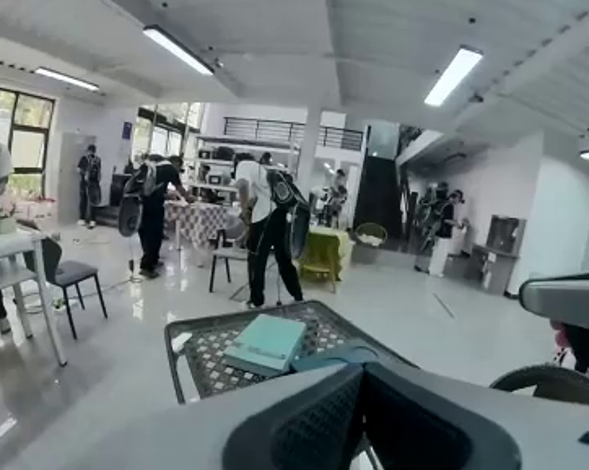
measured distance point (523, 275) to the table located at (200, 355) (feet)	14.6
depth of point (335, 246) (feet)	9.1
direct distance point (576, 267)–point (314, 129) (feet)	17.8
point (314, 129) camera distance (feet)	13.7
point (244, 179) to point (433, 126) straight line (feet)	12.1
